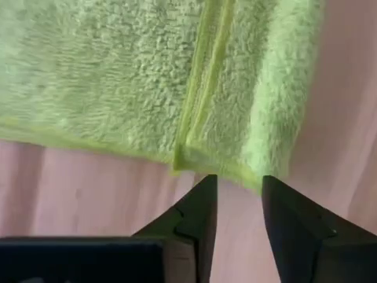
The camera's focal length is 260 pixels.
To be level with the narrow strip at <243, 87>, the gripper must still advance 1.3 inches.
